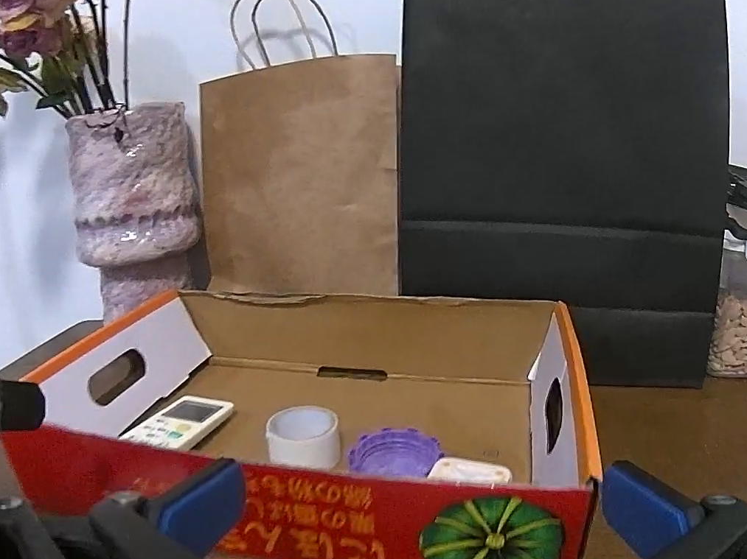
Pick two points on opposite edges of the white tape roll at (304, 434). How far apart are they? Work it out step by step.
Actual size ≈ 4.5 cm
Opposite edges: (265, 438), (340, 438)
Size in pixels = 340 − 265 = 75 px
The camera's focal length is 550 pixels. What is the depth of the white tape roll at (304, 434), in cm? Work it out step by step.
Depth = focal length × actual size / size in pixels = 550 × 4.5 / 75 = 33.0 cm
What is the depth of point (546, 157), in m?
0.389
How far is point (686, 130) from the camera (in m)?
0.360
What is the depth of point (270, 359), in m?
0.466
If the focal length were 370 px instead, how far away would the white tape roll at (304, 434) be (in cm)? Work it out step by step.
Depth = focal length × actual size / size in pixels = 370 × 4.5 / 75 = 22.2 cm
